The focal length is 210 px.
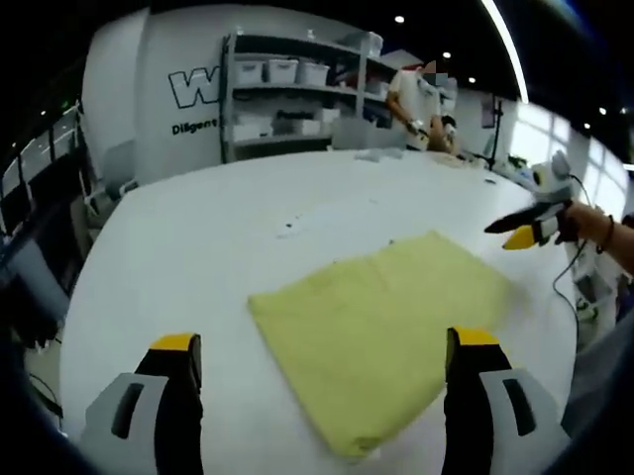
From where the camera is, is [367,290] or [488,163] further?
[488,163]

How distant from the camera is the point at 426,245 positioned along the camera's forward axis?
34.7 centimetres

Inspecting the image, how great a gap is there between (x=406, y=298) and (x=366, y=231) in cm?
16.8

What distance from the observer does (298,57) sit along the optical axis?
6.562 feet

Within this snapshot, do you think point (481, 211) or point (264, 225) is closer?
point (264, 225)

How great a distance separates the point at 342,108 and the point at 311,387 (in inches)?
127.66

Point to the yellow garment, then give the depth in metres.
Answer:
(381,332), 0.206 metres

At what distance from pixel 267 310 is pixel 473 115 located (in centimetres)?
584.7

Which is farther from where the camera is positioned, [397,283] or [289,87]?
[289,87]

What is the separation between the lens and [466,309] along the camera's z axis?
0.23 m

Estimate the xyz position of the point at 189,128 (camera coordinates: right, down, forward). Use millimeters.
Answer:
(-1443, -1197, 1751)

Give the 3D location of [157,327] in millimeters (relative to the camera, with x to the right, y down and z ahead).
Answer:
(-203, 111, 183)

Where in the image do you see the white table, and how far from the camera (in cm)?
(198,237), 34.3 cm

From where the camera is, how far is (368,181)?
63.8cm

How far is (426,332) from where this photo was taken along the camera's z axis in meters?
0.20

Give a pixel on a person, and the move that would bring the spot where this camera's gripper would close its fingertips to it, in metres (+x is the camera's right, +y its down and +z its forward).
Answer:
[416,99], offset (0.741, -1.118, 1.128)

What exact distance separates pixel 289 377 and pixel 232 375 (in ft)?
0.19

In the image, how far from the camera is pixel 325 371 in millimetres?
168

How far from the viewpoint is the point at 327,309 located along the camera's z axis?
23.3 centimetres

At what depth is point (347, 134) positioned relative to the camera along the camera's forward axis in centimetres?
204.1
